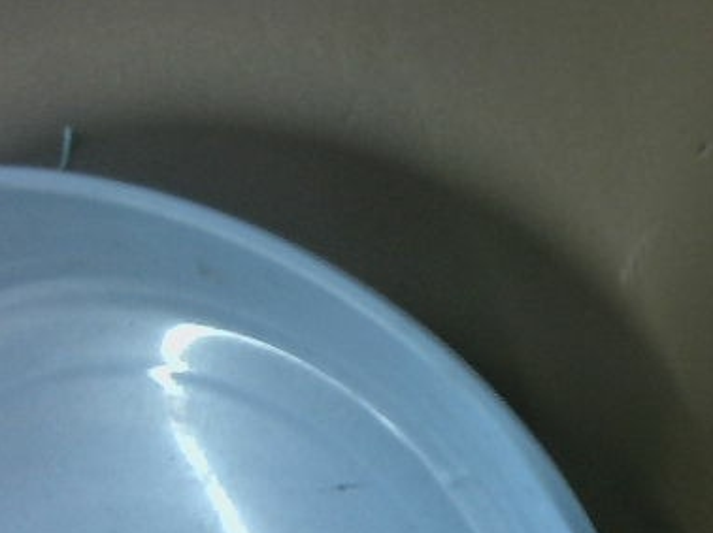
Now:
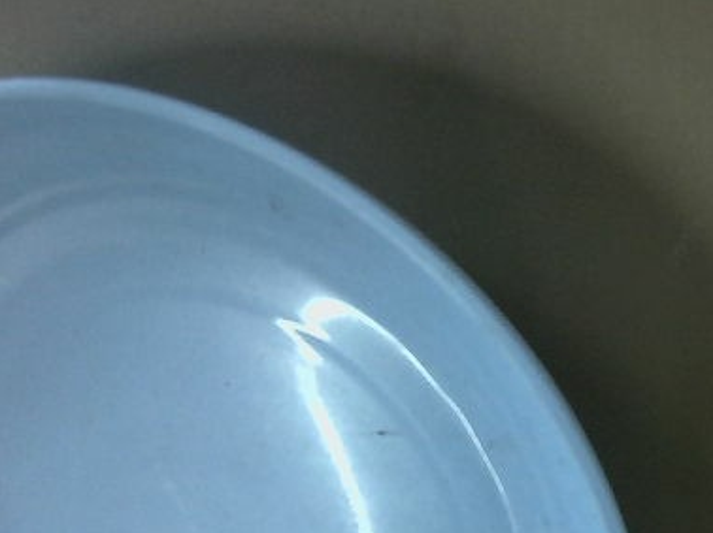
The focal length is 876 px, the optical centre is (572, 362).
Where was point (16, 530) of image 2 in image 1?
out of view
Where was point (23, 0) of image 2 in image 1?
out of view
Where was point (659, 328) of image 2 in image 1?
[611, 350]
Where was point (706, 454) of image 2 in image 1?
[666, 485]
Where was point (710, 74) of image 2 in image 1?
[658, 72]
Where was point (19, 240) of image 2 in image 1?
out of view
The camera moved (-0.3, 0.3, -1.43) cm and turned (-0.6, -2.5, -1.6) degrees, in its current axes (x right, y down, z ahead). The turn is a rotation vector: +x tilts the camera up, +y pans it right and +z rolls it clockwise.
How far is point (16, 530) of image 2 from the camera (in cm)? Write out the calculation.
Same point in image 1: out of view, so can't triangulate
Depth by eye ≈ 20.1 cm
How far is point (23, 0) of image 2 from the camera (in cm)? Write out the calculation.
Same point in image 1: out of view, so can't triangulate
Depth by eye ≈ 16.4 cm
